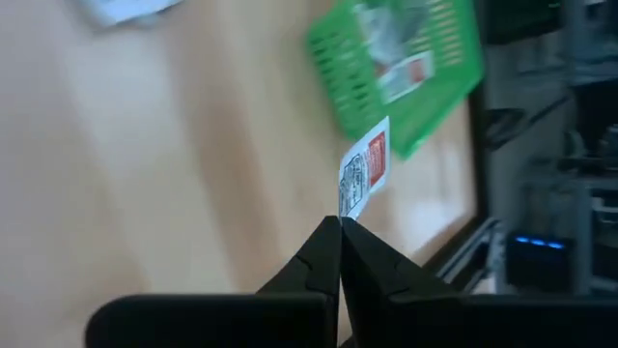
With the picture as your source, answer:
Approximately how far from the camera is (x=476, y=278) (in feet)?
1.27

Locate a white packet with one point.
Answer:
[363, 178]

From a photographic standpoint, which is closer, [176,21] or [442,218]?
[176,21]

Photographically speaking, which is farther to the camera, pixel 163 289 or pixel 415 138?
pixel 415 138

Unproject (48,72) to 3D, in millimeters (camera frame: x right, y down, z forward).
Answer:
(-116, -44, 138)

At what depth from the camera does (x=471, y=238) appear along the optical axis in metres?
0.38

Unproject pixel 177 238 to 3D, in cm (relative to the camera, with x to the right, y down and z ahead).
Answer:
(-7.4, 3.7, 17.6)

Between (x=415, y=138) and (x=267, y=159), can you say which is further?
(x=415, y=138)

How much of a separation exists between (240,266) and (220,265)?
1.4cm

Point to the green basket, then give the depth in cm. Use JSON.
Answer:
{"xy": [406, 67], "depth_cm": 27.3}

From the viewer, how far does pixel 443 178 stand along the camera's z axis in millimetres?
358

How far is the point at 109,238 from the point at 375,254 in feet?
0.46

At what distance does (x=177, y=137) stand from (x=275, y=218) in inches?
3.28

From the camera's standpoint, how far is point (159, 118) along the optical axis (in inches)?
6.60

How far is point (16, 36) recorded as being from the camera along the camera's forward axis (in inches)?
5.18

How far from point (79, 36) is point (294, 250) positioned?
175mm

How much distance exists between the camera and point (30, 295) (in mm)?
138

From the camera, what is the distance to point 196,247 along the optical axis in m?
0.18

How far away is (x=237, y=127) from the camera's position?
19.6 centimetres
